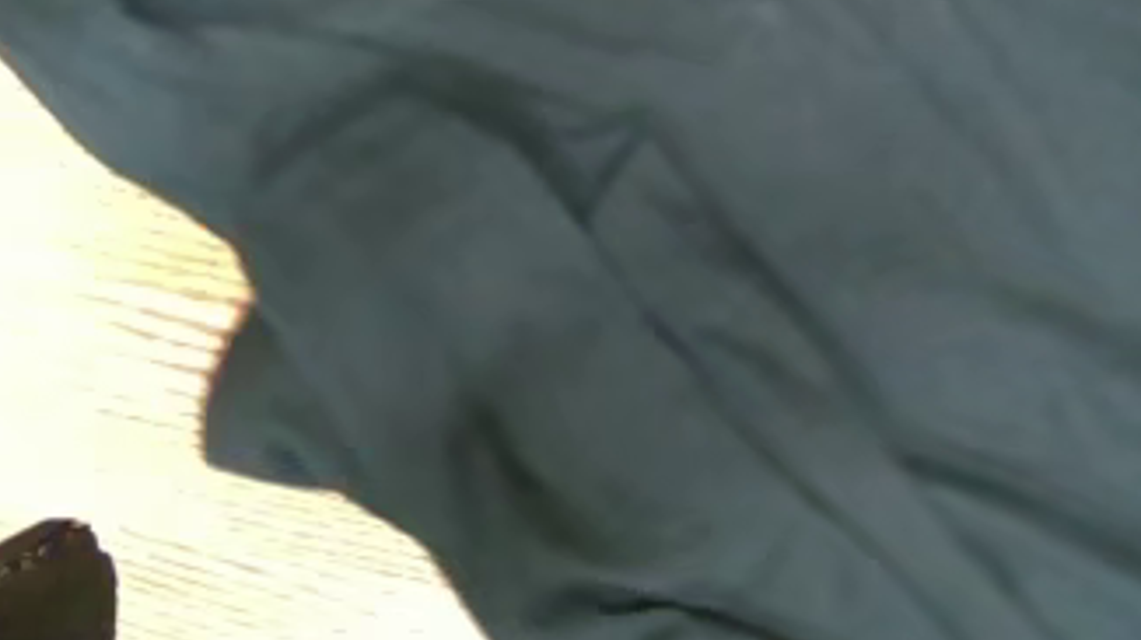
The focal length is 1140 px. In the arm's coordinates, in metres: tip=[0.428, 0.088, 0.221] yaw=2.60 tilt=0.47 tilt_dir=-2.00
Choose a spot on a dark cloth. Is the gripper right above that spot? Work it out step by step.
Dark cloth: pixel (922, 36)
Where the gripper would land: (698, 312)
Error right in the picture ~ 0.061 m
Error up in the picture ~ 0.077 m
Picture right, in the arm's axes = (cos(yaw), sin(yaw)) = (cos(2.60), sin(2.60)) = (-0.857, 0.516)
Picture up, in the arm's axes = (-sin(yaw), cos(yaw)) = (-0.516, -0.857)
Move = error right * picture right + error up * picture up = 0.061 * (-0.857, 0.516) + 0.077 * (-0.516, -0.857) = (-0.092, -0.035) m
New position = tip + move = (0.428, 0.088) + (-0.092, -0.035) = (0.336, 0.053) m
Distance to move = sqrt((-0.092)**2 + (-0.035)**2) = 0.098 m
Lined up (within 0.02 m)? 0.098 >= 0.02, so no
